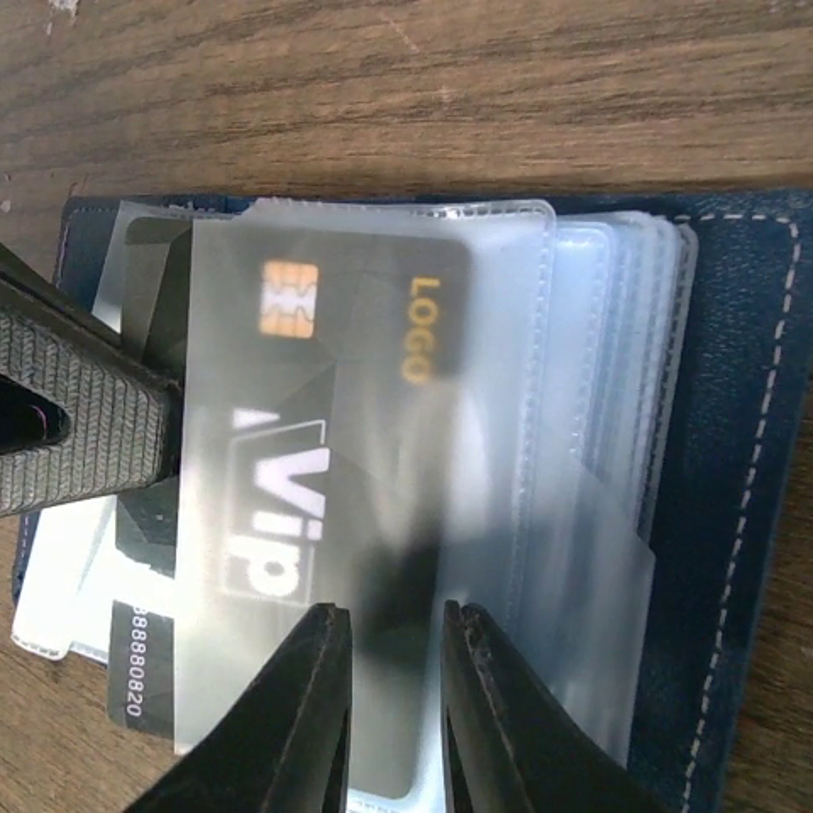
Input: How far does the arm still need to advance before the fingertips are even with the credit card at pixel column 327, row 334? Reply in plain English.
Output: I'd say 24 millimeters.
Input: Verify: TCP axis passes within 30 millimeters of the credit card at pixel column 327, row 334. Write 1 for yes and 0 for no.
Output: 0
